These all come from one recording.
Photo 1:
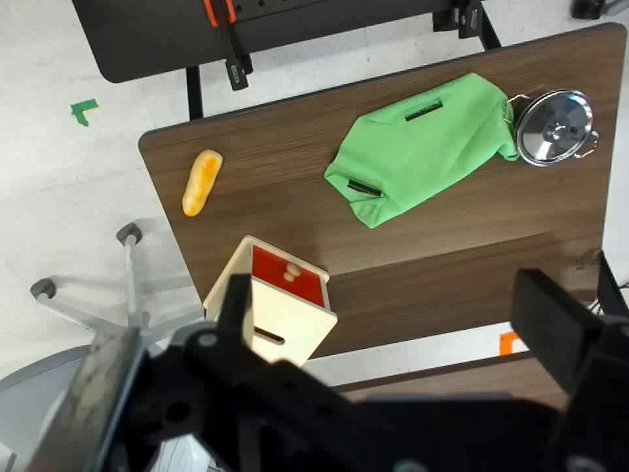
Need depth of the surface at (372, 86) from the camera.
61.4 centimeters
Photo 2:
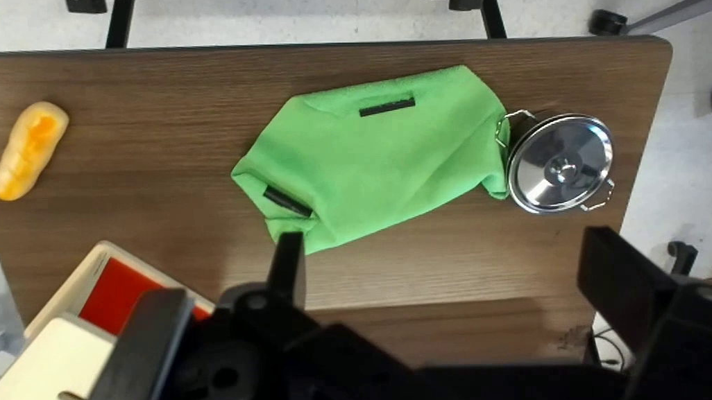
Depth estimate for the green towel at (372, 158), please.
46.2 centimeters
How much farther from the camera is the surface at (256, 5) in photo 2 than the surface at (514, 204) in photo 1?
35.1 centimeters
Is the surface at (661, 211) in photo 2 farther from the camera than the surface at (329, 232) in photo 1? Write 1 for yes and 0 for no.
1
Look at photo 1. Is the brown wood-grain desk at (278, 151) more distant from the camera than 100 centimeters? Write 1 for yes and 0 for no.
0
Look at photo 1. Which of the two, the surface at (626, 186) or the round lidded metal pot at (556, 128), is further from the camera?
the surface at (626, 186)
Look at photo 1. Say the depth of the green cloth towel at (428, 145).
64.3 centimeters
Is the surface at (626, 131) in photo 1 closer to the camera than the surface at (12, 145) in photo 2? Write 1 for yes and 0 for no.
0
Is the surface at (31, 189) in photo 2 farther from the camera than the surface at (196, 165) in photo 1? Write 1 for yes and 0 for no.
0
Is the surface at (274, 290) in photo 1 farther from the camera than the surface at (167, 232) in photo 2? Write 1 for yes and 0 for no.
1
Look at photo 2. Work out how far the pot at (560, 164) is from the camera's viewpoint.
43.8 centimeters
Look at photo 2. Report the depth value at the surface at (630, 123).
46.6 centimeters
